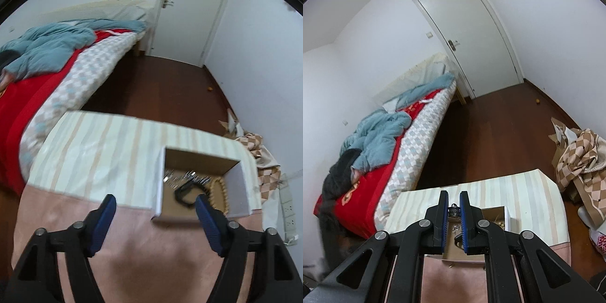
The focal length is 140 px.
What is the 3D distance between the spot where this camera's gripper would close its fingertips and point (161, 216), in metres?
0.073

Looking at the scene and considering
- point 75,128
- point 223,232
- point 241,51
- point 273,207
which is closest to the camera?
point 223,232

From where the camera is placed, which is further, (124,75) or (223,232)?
(124,75)

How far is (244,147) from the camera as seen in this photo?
0.384 m

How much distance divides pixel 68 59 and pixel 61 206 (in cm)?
58.2

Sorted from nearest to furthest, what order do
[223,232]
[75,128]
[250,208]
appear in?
[223,232]
[250,208]
[75,128]

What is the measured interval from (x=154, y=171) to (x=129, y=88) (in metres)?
1.133

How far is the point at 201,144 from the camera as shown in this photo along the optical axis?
1.197ft

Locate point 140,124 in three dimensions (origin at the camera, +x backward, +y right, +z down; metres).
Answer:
(-0.367, -0.029, -0.069)

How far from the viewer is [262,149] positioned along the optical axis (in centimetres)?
72.1

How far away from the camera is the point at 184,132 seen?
378 mm

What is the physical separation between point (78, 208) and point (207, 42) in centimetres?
242.2

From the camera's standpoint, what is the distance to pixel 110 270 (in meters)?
0.174

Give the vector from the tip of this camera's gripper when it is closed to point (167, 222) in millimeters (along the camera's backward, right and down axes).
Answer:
(-112, 26, 91)

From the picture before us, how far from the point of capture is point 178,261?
199 mm

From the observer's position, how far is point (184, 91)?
4.492 ft

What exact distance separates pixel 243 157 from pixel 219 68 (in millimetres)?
1675

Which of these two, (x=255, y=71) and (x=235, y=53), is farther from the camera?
(x=235, y=53)

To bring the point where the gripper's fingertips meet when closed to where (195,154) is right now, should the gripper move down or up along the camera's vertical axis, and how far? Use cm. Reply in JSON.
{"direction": "up", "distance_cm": 3.6}

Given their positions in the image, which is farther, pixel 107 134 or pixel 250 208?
pixel 107 134

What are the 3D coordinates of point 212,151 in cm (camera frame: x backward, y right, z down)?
(-35.9, 16.3, -0.1)

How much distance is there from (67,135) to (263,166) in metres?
0.896

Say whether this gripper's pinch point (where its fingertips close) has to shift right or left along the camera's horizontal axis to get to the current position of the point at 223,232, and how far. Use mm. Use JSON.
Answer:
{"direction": "right", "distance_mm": 38}

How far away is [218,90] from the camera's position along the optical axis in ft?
4.893

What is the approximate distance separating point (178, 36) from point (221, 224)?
91.57 inches

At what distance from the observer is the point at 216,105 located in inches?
52.81

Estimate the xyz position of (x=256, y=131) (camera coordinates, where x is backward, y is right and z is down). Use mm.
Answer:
(-896, 813, -167)
